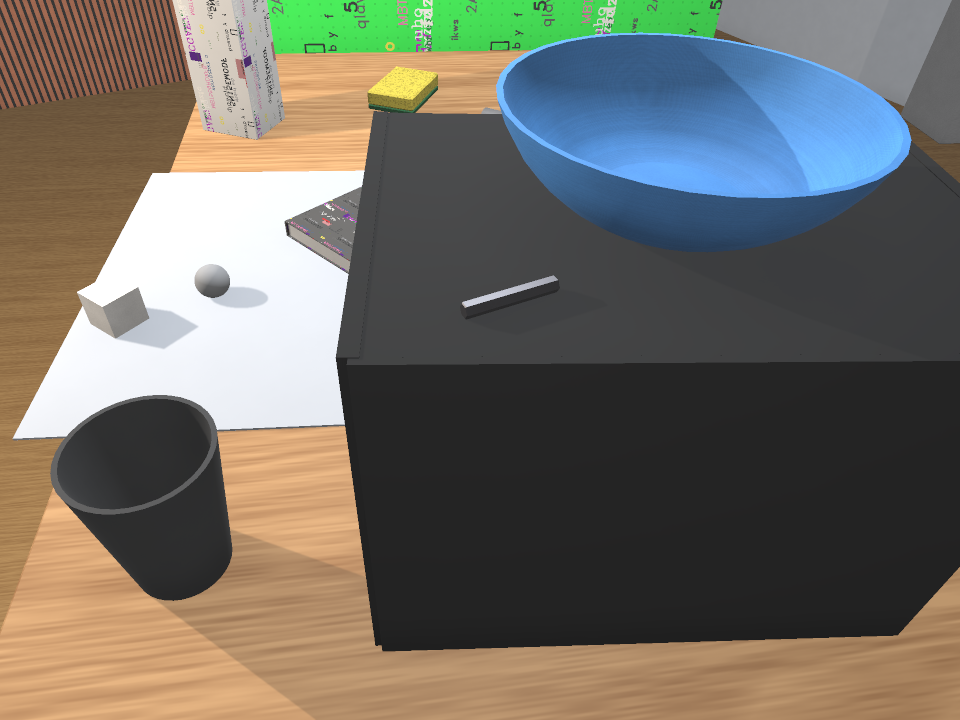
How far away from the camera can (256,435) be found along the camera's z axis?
0.513 metres

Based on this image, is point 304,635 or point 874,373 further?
point 304,635

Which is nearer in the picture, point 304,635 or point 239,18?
point 304,635

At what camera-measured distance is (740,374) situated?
10.29 inches

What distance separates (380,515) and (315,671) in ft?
0.453

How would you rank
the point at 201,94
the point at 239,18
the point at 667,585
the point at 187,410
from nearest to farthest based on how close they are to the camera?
the point at 667,585 → the point at 187,410 → the point at 239,18 → the point at 201,94

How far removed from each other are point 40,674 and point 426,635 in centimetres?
21.0

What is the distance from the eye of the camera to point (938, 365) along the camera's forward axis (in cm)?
26.3

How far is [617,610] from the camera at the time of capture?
377mm

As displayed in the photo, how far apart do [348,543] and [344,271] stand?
0.978 feet

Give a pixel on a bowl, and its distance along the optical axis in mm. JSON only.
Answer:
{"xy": [697, 137], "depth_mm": 371}

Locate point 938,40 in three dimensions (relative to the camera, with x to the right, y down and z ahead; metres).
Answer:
(1.970, -1.372, 3.021)

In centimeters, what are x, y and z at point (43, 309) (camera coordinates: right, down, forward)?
(-124.9, -14.5, 201.3)

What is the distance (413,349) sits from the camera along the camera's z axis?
0.256m

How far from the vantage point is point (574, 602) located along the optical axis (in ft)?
1.210

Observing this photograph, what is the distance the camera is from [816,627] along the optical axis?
1.317 ft

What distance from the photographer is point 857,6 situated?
134.02 inches

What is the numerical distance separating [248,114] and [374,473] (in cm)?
69.5
